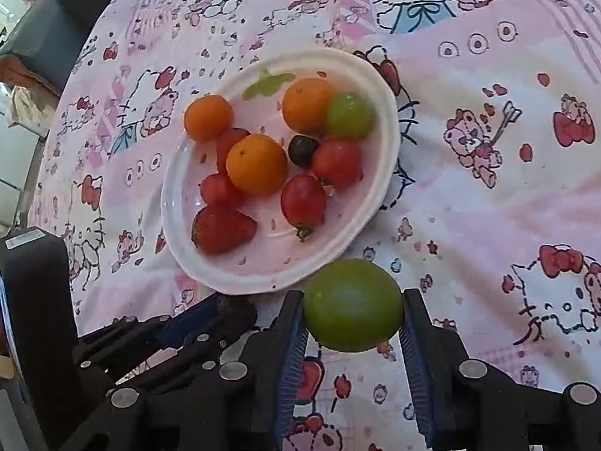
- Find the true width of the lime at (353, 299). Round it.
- Approximately 3 cm.
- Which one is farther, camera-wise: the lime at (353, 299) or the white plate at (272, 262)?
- The white plate.
